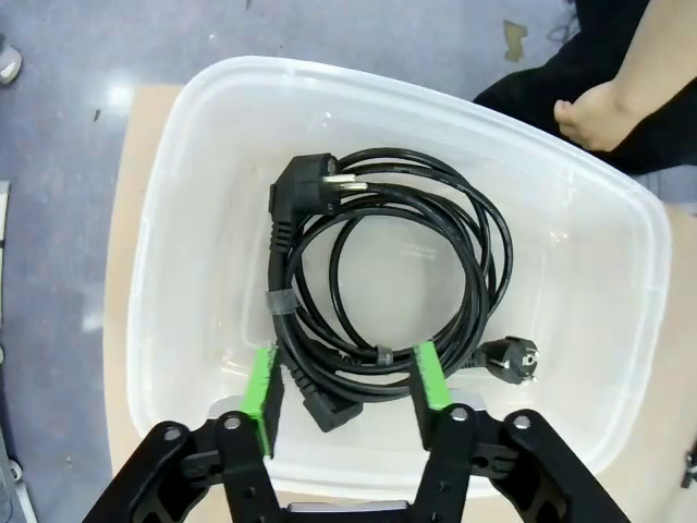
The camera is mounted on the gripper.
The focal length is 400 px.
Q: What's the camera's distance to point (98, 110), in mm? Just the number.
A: 1050
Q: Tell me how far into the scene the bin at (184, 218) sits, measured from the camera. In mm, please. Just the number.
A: 197
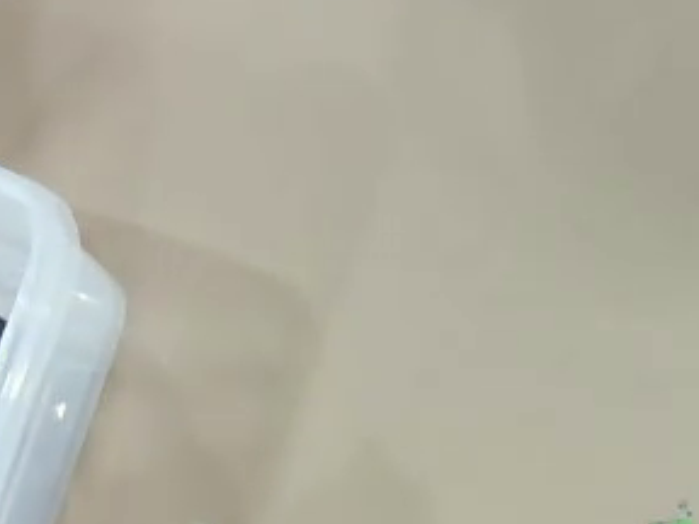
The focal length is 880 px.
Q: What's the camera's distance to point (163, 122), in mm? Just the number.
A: 499
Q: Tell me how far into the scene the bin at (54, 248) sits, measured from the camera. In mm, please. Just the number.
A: 365
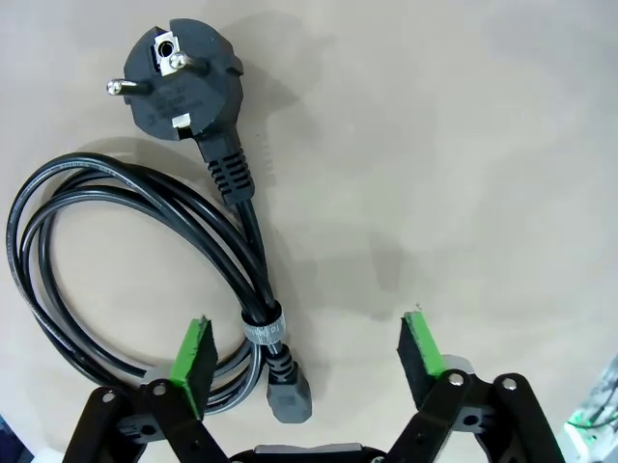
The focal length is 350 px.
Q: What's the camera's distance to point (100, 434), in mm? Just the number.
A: 72
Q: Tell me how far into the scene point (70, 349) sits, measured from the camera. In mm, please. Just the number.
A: 176
